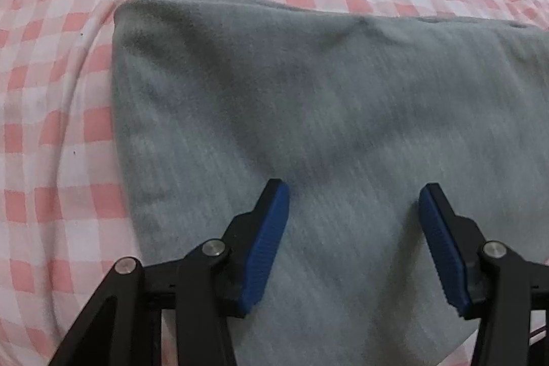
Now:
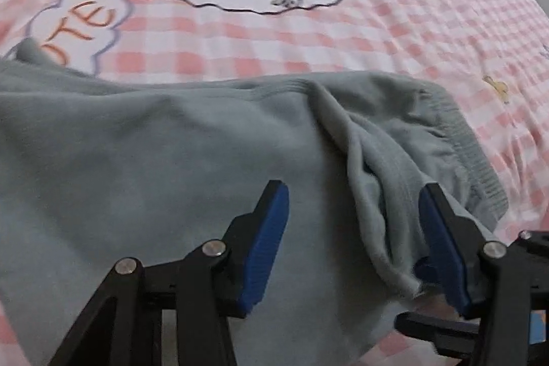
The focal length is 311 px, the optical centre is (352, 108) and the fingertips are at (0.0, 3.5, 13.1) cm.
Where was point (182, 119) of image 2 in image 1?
[378, 37]
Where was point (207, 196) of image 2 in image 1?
[406, 105]
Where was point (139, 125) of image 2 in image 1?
[339, 40]
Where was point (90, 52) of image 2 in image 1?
out of view
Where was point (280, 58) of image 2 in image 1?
[431, 6]
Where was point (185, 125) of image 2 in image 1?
[381, 41]
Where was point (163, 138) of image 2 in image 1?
[361, 53]
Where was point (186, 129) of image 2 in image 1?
[382, 45]
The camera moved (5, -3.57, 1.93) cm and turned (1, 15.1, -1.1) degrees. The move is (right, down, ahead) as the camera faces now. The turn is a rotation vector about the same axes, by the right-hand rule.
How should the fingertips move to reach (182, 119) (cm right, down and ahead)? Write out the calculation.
Same point in image 1: (378, 37)
Lens distortion: too large to triangulate
Estimated depth ≈ 12.4 cm
Right of the camera ≈ -7.6 cm
Down from the camera ≈ 0.5 cm
Offset = (right, down, depth) - fingertips = (-7.6, 0.5, 12.4) - (0.0, 3.5, 13.1) = (-7.6, -3.0, -0.7) cm
Between the fingers? no
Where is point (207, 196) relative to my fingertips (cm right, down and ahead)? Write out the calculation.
Same point in image 1: (406, 105)
Lens distortion: too large to triangulate
Estimated depth ≈ 12.1 cm
Right of the camera ≈ -6.3 cm
Down from the camera ≈ 3.8 cm
Offset = (right, down, depth) - fingertips = (-6.3, 3.8, 12.1) - (0.0, 3.5, 13.1) = (-6.3, 0.3, -1.0) cm
Between the fingers? no
